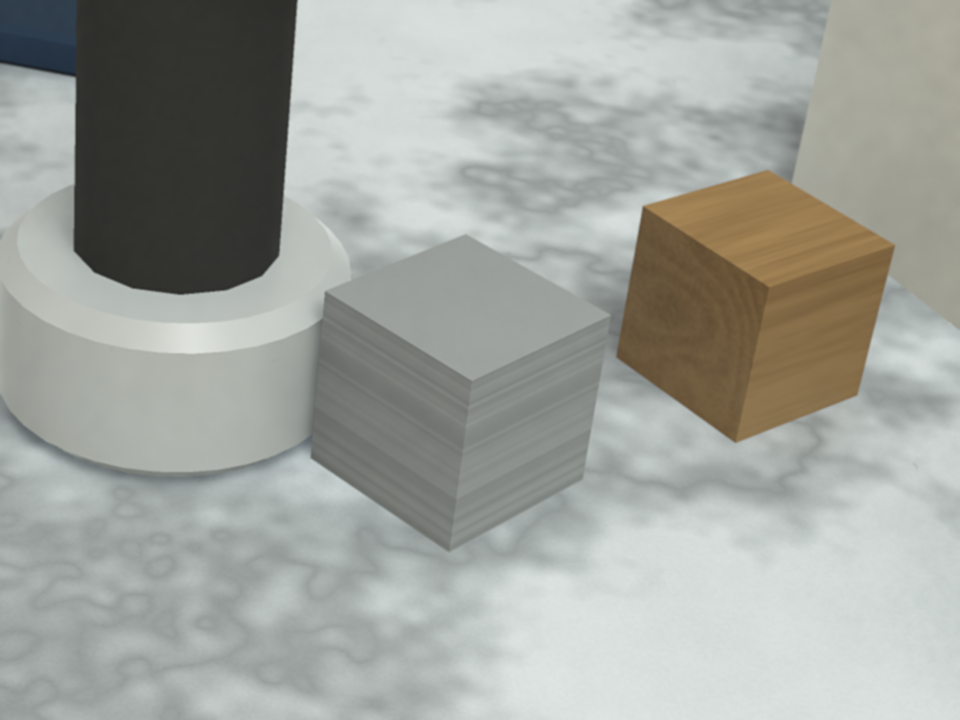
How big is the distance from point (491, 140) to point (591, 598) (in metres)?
0.190

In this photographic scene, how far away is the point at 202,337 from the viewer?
38.5 cm

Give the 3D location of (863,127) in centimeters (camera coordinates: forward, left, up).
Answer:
(50.5, -9.4, 5.7)

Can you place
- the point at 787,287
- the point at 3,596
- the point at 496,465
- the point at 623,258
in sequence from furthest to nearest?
the point at 623,258
the point at 787,287
the point at 496,465
the point at 3,596

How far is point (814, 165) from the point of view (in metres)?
0.525

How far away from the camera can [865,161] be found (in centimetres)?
50.7

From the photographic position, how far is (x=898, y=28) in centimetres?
48.8

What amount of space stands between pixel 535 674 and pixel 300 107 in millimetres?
228

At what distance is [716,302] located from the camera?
0.429m

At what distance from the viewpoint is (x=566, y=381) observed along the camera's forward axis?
39.6cm

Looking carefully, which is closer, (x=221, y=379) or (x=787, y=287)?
(x=221, y=379)

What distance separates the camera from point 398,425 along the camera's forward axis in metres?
0.391

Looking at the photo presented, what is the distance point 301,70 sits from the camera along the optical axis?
569 mm

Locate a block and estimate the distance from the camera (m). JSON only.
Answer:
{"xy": [456, 388], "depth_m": 0.376}

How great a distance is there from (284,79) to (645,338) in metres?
0.108

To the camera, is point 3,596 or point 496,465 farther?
point 496,465

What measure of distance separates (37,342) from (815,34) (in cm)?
32.0

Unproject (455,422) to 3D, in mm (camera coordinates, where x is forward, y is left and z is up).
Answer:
(379, 4, -11)
